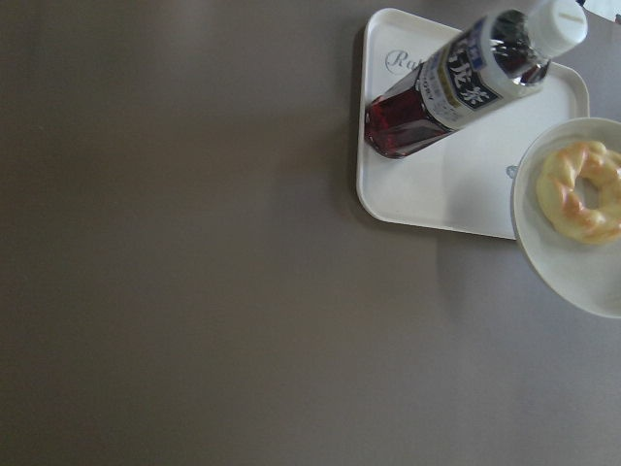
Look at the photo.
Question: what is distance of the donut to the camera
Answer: around 17.1 inches

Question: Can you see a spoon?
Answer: no

